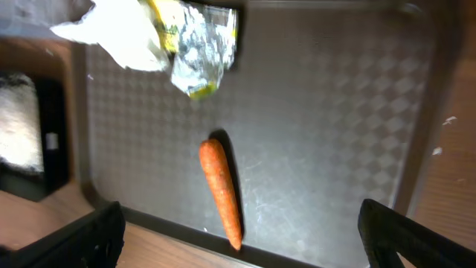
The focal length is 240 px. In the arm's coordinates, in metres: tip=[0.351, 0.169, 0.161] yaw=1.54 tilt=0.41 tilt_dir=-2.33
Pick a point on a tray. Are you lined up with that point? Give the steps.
Tray: pixel (245, 246)
Spot straight below the gripper: (286, 141)
Error right in the image ≈ -0.046 m
Error up in the image ≈ -0.134 m
Image right, in the arm's axes = (cos(yaw), sin(yaw)) = (cos(1.54), sin(1.54)) = (0.031, 1.000)
Image up, in the arm's axes = (-sin(yaw), cos(yaw)) = (-1.000, 0.031)
Move = error right * image right + error up * image up = -0.046 * (0.031, 1.000) + (-0.134) * (-1.000, 0.031) = (0.133, -0.050) m
Target = tip + move = (0.351, 0.169) + (0.133, -0.050) = (0.484, 0.119) m
Distance to move = sqrt(0.133^2 + (-0.050)^2) = 0.142 m
Lined up (within 0.02 m)? 0.142 >= 0.02, so no
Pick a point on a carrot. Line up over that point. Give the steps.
Carrot: pixel (222, 191)
Spot straight below the gripper: (286, 141)
Error right in the image ≈ -0.065 m
Error up in the image ≈ -0.055 m
Image right, in the arm's axes = (cos(yaw), sin(yaw)) = (cos(1.54), sin(1.54)) = (0.031, 1.000)
Image up, in the arm's axes = (-sin(yaw), cos(yaw)) = (-1.000, 0.031)
Move = error right * image right + error up * image up = -0.065 * (0.031, 1.000) + (-0.055) * (-1.000, 0.031) = (0.053, -0.067) m
Target = tip + move = (0.351, 0.169) + (0.053, -0.067) = (0.404, 0.102) m
Distance to move = sqrt(0.053^2 + (-0.067)^2) = 0.085 m
Already lined up (within 0.02 m)? 0.085 >= 0.02, so no
